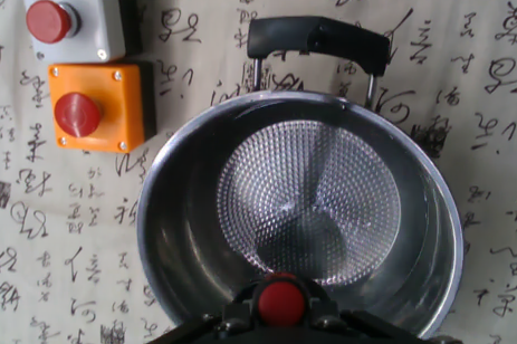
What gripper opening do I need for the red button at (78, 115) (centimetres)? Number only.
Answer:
3.9
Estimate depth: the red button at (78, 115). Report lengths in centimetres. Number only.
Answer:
43.7
